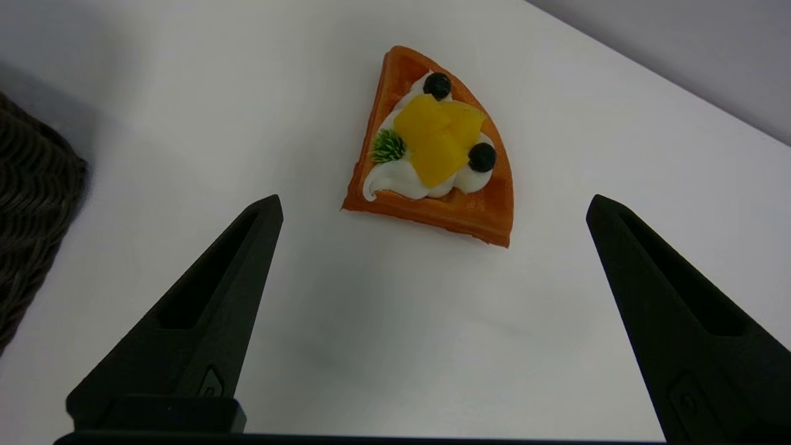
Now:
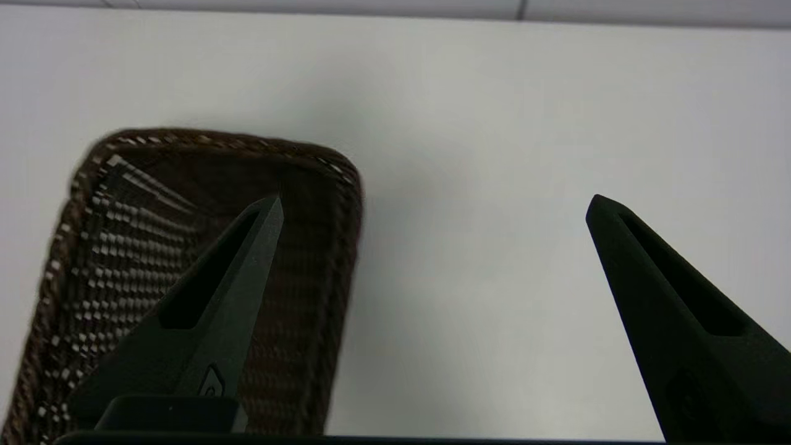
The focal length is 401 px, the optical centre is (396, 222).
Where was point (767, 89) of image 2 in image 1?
[674, 186]
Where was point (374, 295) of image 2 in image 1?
[109, 248]
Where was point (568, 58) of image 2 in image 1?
[488, 51]
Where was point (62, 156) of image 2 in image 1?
out of view
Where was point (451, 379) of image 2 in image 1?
hidden
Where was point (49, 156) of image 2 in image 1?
out of view
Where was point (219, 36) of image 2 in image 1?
out of view
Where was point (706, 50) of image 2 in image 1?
[636, 113]
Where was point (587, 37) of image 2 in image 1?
[520, 36]
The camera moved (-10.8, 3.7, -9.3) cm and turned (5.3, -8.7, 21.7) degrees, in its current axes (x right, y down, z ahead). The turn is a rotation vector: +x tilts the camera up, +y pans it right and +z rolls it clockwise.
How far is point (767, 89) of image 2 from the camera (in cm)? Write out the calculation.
Match in image 1: (674, 186)
Lens distortion: small
Corrected for the turn = (674, 186) rotated by (-5.3, 8.7, -21.7) degrees = (737, 97)
Shift in x = 737 - 767 = -30 px
Pixels from centre = 737 - 396 = 341 px
Depth = (focal length * move right - pixels from centre * move ahead) / shift = (401 * (-10.8) - 341 * (-9.3)) / (-30) = (-4330.8 - (-3171.3)) / (-30) = -1159.5 / (-30) = 38.6 cm
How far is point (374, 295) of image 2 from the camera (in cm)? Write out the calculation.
Match in image 1: (109, 248)
Lens distortion: small
Corrected for the turn = (109, 248) rotated by (-5.3, 8.7, -21.7) degrees = (220, 368)
Shift in x = 220 - 374 = -154 px
Pixels from centre = 220 - 396 = -176 px
Depth = (focal length * move right - pixels from centre * move ahead) / shift = (401 * (-10.8) - (-176) * (-9.3)) / (-154) = (-4330.8 - 1636.8) / (-154) = -5967.6 / (-154) = 38.8 cm
